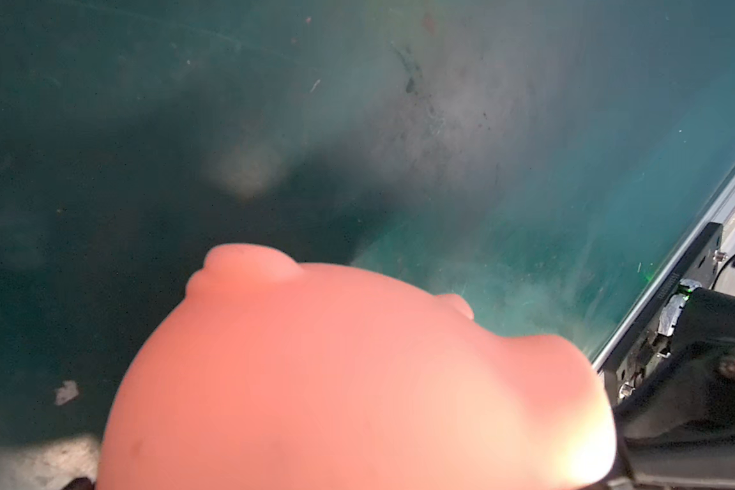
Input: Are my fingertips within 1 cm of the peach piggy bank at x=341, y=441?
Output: No
